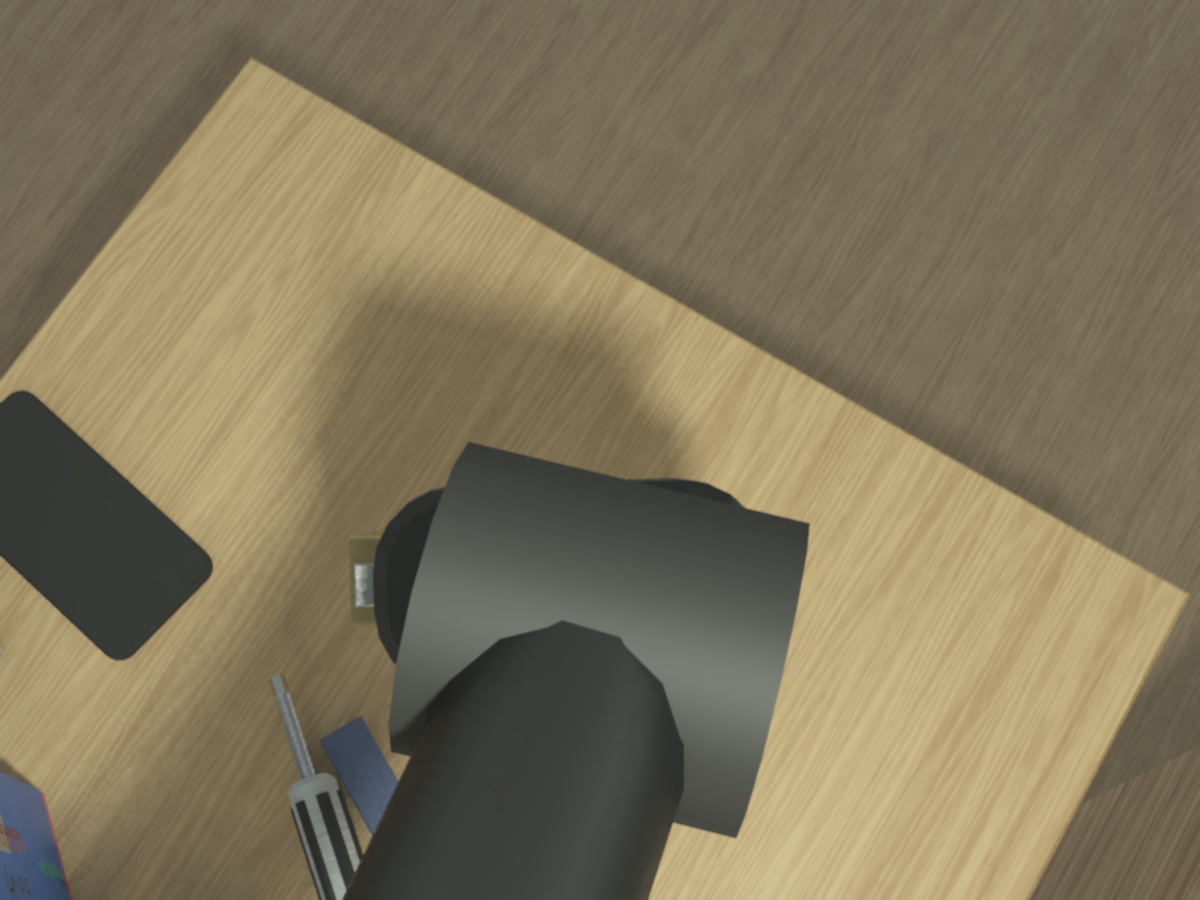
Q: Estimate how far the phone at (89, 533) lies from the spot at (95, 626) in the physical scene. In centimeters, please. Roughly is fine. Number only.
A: 5
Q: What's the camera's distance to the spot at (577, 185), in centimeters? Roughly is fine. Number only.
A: 206
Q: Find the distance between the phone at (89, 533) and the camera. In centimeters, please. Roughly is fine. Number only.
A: 93
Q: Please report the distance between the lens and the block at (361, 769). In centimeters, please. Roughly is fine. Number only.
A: 89
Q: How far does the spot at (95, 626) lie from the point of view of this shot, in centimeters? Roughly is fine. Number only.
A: 92
